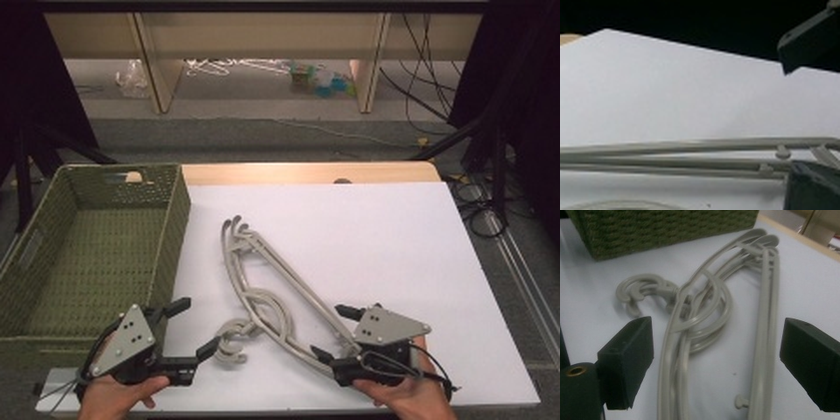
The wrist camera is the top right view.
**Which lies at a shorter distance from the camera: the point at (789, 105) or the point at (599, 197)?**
It's the point at (599, 197).

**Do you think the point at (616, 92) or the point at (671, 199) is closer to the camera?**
The nearer one is the point at (671, 199).

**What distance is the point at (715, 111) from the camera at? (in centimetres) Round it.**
The point at (715, 111) sits about 46 centimeters away.

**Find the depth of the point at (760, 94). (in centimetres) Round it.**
It's 51 centimeters away.

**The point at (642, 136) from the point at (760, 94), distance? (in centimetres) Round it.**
approx 17 centimeters

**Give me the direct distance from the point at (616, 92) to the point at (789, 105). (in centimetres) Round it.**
Straight line: 19 centimeters.

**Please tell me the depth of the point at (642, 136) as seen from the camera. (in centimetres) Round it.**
Approximately 40 centimeters.

